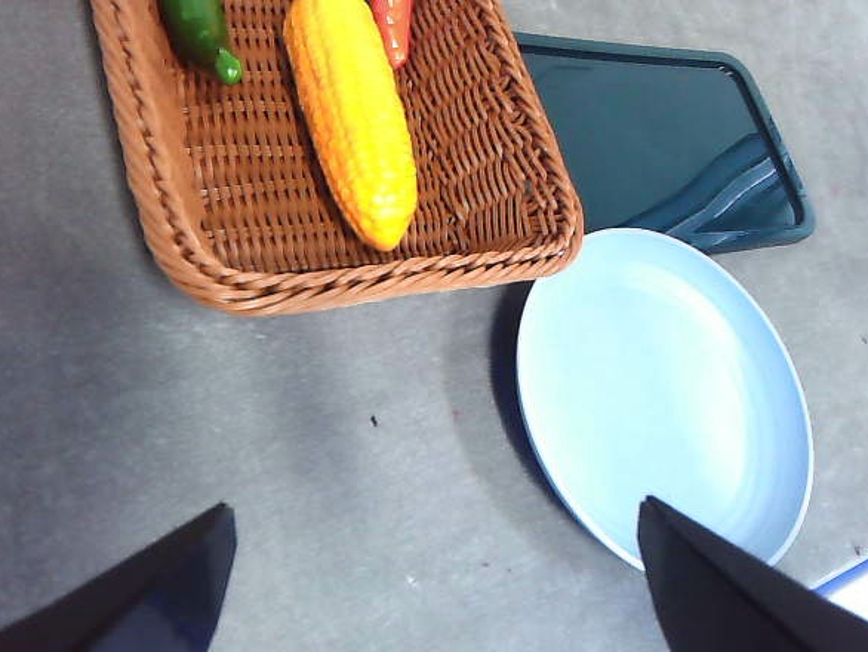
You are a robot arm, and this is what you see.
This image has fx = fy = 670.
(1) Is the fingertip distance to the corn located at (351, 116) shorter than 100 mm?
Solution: no
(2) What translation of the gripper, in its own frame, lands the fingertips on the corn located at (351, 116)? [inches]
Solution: Using the gripper's own axes, the move from the fingertips to the corn located at (351, 116) is 1.6 in left, 2.6 in up and 8.5 in forward.
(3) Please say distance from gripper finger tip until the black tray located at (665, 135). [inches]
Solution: Something like 17.3 in.
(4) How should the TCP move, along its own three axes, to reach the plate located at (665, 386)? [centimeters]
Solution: Shift 13.4 cm right, 8.6 cm down and 26.5 cm forward.
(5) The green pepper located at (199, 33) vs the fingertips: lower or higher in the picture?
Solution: In the picture, the green pepper located at (199, 33) appears higher than the fingertips.
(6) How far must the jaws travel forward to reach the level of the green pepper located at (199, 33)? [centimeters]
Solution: Close to 23.3 cm.
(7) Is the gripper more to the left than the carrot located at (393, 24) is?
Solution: no
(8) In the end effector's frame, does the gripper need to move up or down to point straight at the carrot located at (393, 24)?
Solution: It's up in the gripper's frame.
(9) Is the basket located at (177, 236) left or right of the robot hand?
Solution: Pretty sure it's left.
